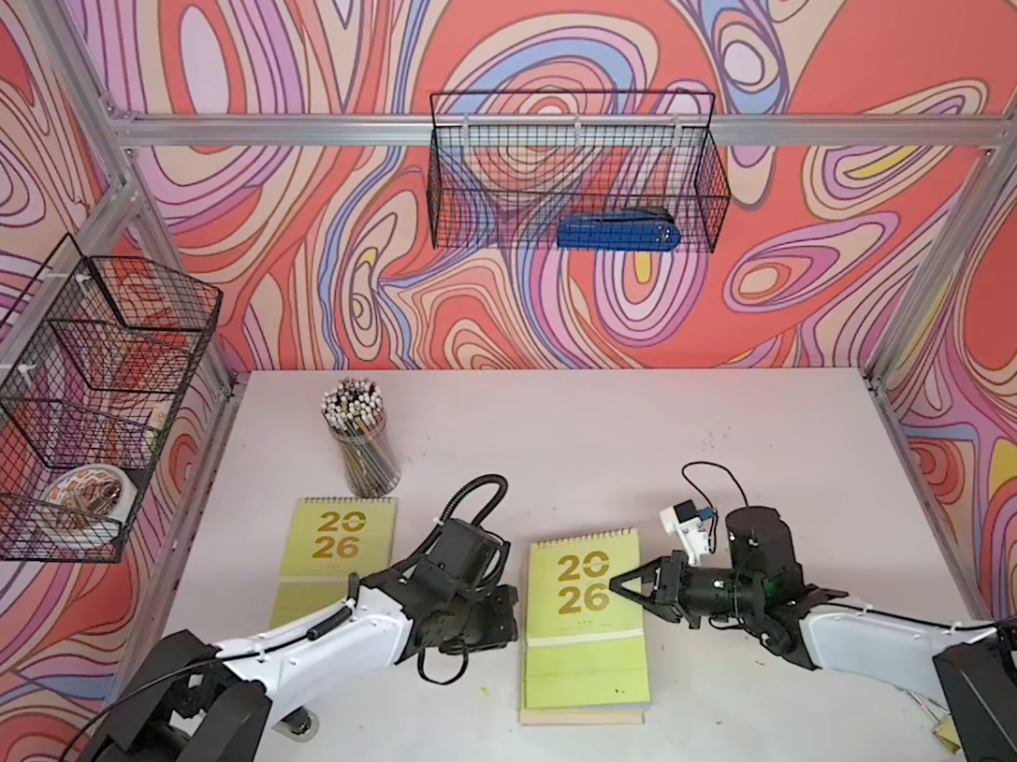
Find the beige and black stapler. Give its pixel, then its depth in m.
(299, 723), 0.814 m
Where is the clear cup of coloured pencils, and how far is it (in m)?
(354, 412), 0.928 m
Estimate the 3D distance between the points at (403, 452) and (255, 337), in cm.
34.5
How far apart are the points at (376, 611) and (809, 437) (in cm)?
82.9
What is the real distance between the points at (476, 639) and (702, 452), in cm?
54.1
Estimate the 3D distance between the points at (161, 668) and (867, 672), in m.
0.56
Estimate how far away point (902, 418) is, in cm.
121.2
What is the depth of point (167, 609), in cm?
96.5
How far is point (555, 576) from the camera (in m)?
0.90
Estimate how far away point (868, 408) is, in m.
1.20
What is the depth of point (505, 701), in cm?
86.6
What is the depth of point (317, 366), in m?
1.25
